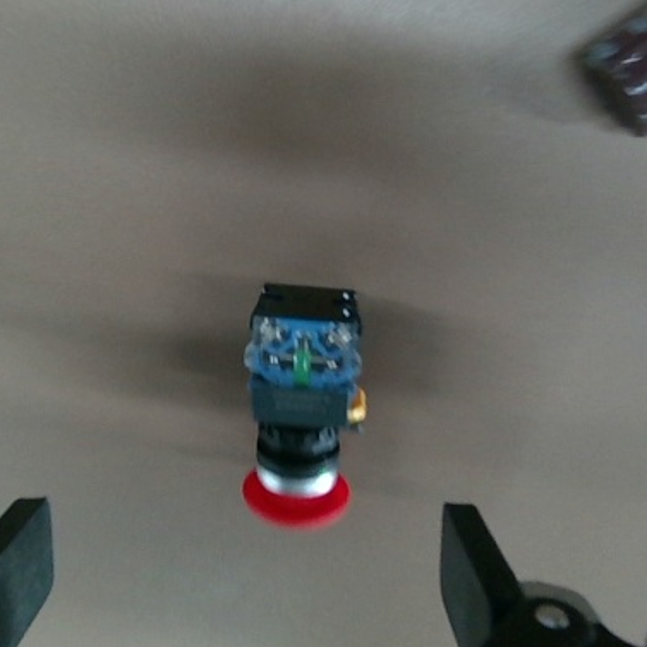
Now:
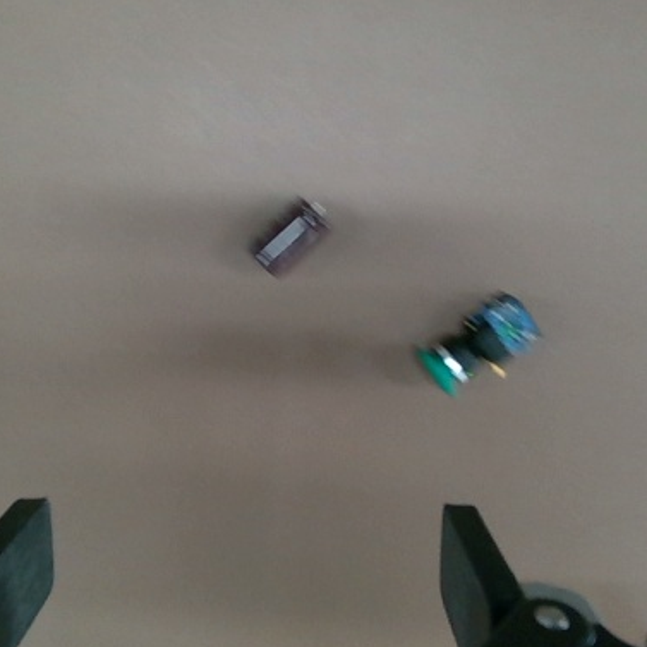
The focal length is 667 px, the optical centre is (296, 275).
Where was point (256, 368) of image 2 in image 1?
[519, 331]
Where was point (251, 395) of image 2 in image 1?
[493, 382]
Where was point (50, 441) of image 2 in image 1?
[80, 410]
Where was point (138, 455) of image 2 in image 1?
[245, 458]
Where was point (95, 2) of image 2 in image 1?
out of view
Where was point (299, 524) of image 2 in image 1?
hidden
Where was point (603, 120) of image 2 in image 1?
out of view
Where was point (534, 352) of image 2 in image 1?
out of view
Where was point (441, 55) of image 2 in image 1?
out of view
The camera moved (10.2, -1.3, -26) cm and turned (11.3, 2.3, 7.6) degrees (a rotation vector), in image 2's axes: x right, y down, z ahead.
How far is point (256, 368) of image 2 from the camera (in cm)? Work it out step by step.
In image 1: (519, 331)
Lens distortion: small
Corrected for the turn = (519, 331) rotated by (-11.3, -2.3, -7.6) degrees = (511, 436)
Disparity in x = 511 - 256 = 255 px
Pixels from centre = 511 - 296 = 215 px
Depth = (focal length * move right - pixels from centre * move ahead) / disparity = (667 * 10.2 - 215 * (-26)) / 255 = (6803.4 - (-5590)) / 255 = 12393.4 / 255 = 48.6 cm
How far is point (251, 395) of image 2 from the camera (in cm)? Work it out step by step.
In image 1: (493, 382)
Lens distortion: small
Corrected for the turn = (493, 382) rotated by (-11.3, -2.3, -7.6) degrees = (495, 494)
Disparity in x = 495 - 251 = 244 px
Pixels from centre = 495 - 296 = 199 px
Depth = (focal length * move right - pixels from centre * move ahead) / disparity = (667 * 10.2 - 199 * (-26)) / 244 = (6803.4 - (-5174)) / 244 = 11977.4 / 244 = 49.1 cm
